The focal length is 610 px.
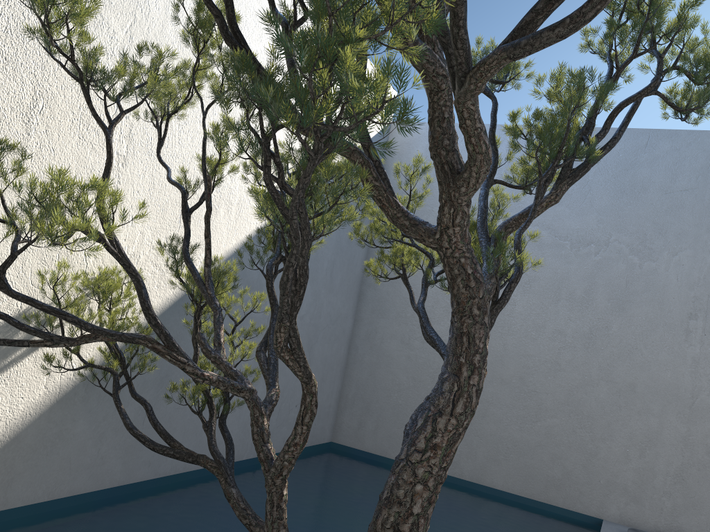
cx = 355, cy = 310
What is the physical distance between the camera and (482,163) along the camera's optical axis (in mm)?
1602

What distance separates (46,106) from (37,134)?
0.12 metres

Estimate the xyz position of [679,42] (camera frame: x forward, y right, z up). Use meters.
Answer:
(2.05, 1.08, 0.89)

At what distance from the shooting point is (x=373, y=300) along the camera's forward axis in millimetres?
5106

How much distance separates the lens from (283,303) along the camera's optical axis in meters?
1.54

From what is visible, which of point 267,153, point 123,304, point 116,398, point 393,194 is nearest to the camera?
point 267,153

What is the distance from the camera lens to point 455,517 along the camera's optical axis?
3.77m

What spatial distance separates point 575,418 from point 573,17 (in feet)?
12.3

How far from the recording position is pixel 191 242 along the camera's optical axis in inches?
127

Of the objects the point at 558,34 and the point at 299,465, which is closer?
the point at 558,34

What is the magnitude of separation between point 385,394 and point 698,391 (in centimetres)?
223

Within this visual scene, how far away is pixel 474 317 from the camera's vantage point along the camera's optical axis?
1813 mm

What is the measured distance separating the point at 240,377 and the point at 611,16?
168cm

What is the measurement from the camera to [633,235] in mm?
4317

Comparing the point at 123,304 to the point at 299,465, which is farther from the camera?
the point at 299,465

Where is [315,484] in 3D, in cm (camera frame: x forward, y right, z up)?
(392, -25, -111)

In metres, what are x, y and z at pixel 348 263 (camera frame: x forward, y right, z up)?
(4.89, -0.05, 0.37)

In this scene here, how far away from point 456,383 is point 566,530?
273 cm

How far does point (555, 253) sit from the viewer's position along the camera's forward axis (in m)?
4.53

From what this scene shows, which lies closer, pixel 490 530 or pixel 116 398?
pixel 116 398

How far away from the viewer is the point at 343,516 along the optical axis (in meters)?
3.38

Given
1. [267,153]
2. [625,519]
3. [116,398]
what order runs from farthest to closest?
[625,519] → [116,398] → [267,153]

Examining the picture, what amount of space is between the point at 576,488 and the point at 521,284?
151 centimetres
